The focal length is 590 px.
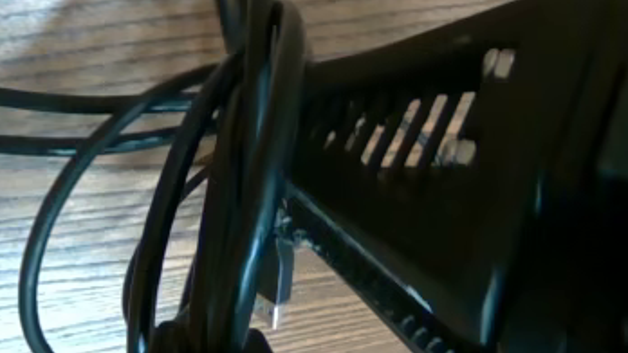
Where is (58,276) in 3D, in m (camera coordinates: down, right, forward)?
(0.039, -0.100, 0.219)

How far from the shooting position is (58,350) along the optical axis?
0.23 m

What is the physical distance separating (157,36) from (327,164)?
11.6 centimetres

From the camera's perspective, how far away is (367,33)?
257 mm

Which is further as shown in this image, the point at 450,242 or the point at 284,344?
the point at 284,344

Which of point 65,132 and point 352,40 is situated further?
point 352,40

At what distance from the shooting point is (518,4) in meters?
0.12

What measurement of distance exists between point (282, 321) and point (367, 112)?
0.580ft

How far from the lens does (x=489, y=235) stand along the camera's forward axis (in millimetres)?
94

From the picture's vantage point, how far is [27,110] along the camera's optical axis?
7.60 inches

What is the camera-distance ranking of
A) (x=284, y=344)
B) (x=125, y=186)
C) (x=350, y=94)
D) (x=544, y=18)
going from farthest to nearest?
(x=284, y=344), (x=125, y=186), (x=350, y=94), (x=544, y=18)

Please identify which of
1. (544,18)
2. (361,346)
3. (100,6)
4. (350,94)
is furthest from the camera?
(361,346)

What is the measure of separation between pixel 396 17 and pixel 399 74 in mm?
143

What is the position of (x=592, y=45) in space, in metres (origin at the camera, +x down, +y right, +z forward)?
(-0.022, 0.046, 0.105)

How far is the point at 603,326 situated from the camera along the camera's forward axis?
0.09 m

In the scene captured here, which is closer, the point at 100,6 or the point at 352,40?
the point at 100,6

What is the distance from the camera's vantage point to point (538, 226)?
9.7 centimetres

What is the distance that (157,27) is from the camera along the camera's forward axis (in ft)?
0.68

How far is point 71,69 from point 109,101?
0.060 feet

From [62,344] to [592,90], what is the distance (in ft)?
0.69

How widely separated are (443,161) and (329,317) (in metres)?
0.21

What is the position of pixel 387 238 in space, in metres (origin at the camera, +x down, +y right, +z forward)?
(0.011, 0.012, 0.104)

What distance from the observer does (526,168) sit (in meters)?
0.10
